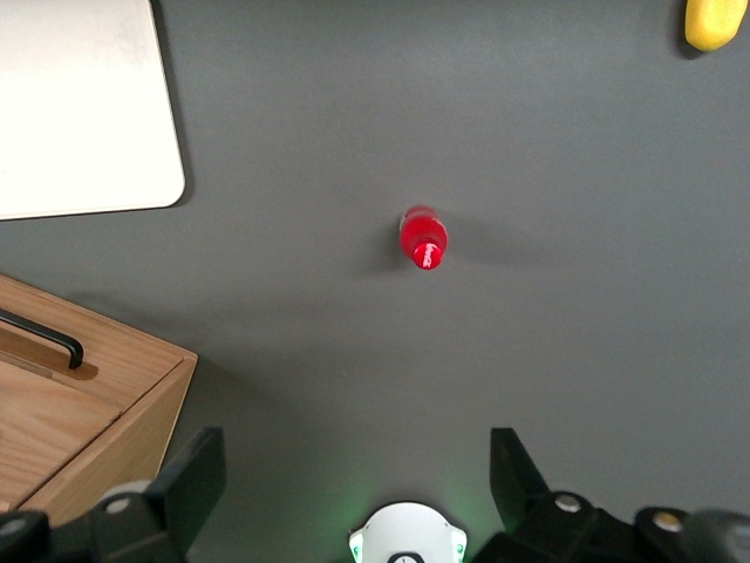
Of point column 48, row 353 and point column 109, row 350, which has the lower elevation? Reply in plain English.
Point column 109, row 350 is lower.

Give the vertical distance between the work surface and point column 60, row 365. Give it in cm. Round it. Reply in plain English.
It's 14 centimetres up.

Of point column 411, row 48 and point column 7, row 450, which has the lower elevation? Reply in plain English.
Point column 411, row 48 is lower.

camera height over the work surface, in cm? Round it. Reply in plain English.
It's 60 centimetres up.

